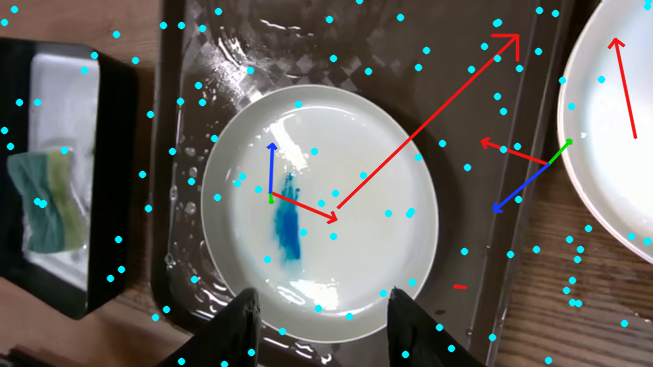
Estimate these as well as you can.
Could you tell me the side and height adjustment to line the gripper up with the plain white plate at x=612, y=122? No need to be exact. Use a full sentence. The gripper is lined up with the plain white plate at x=612, y=122 once it moves 157 millimeters to the right and 26 millimeters up.
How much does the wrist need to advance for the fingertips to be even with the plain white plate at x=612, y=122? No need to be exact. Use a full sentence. The approach depth from the fingertips to the plain white plate at x=612, y=122 is about 106 millimeters.
